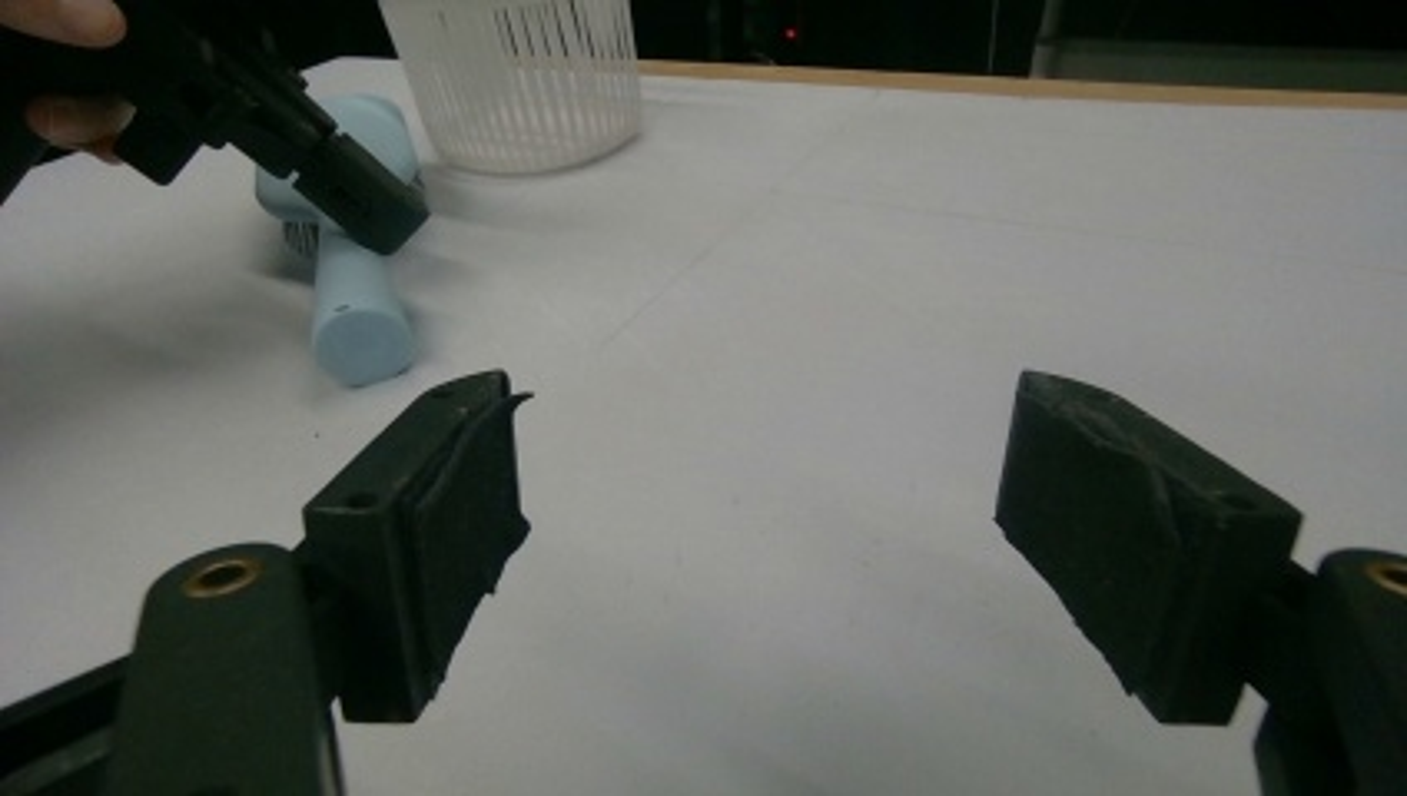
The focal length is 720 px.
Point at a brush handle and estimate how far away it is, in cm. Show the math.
Position in the image: (363, 339)
Endpoints: (316, 306), (399, 306)
Span in the image = 399 - 316 = 83 px
Actual span: about 2.6 cm
Depth = focal length * actual span / span in the image = 720 * 2.6 / 83 = 22.6 cm
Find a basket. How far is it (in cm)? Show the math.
Position in the image: (519, 64)
Endpoints: (413, 86), (638, 86)
Span in the image = 638 - 413 = 225 px
Actual span: about 11.4 cm
Depth = focal length * actual span / span in the image = 720 * 11.4 / 225 = 36.5 cm
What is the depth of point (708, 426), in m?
0.209
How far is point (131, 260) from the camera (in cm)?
35.2
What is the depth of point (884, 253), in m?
0.274
